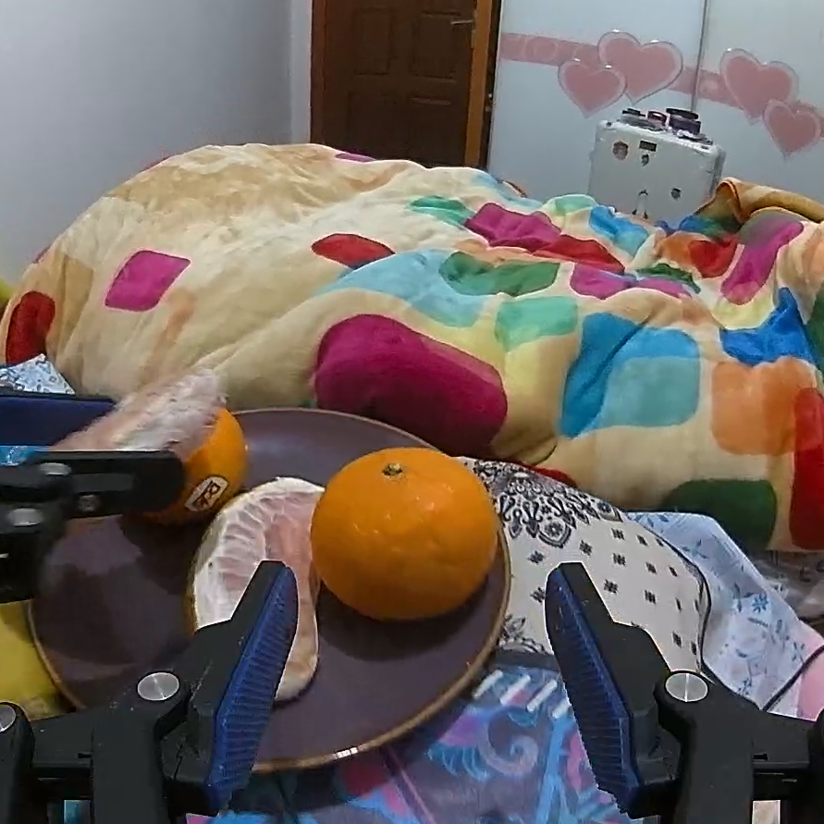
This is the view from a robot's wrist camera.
In image coordinates where x increases rightward, what sign, negative or positive, does the horizontal displacement from the peeled wedge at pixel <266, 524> to the orange at pixel <405, 533> have? -> positive
In a mirror-image copy of the picture, is the peeled wedge farther right than the orange at pixel <405, 533>? -> yes
